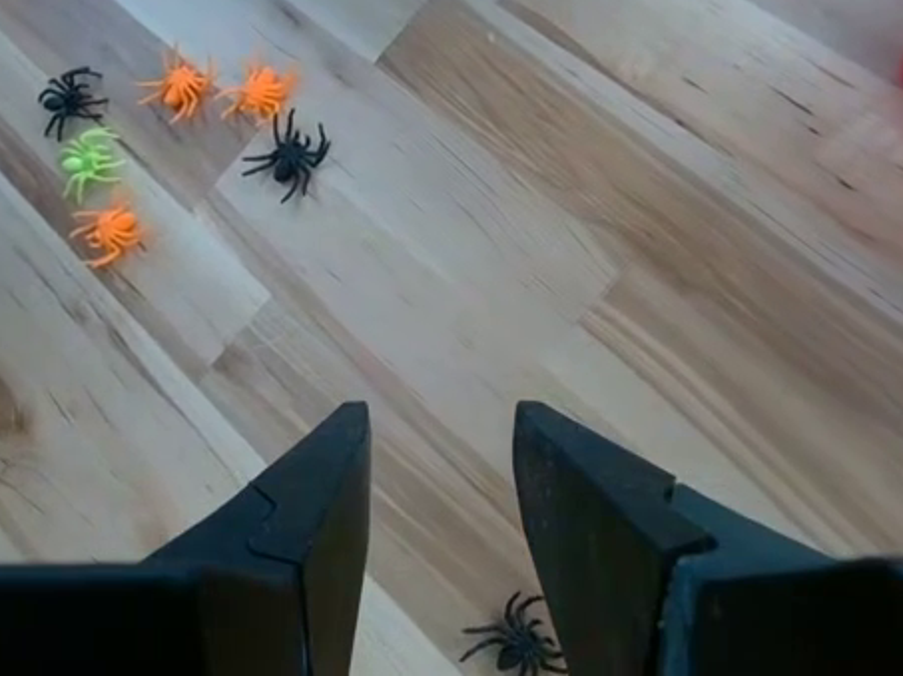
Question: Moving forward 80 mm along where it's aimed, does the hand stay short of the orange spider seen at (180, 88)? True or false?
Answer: true

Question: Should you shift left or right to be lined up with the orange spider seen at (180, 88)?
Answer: left

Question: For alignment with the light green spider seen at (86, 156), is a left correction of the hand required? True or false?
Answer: true

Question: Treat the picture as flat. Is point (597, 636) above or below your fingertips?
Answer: below

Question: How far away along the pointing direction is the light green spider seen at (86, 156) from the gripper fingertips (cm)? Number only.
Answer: 17.8

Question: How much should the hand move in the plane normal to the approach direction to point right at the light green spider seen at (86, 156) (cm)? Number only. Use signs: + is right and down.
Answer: (-13.7, -2.5)

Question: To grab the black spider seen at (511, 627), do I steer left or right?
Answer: right

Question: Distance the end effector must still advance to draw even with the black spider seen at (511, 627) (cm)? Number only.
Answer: 5.7

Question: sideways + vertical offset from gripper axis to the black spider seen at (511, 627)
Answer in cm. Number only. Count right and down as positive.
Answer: (2.6, 10.2)

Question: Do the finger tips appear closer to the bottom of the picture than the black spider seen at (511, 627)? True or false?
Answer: false

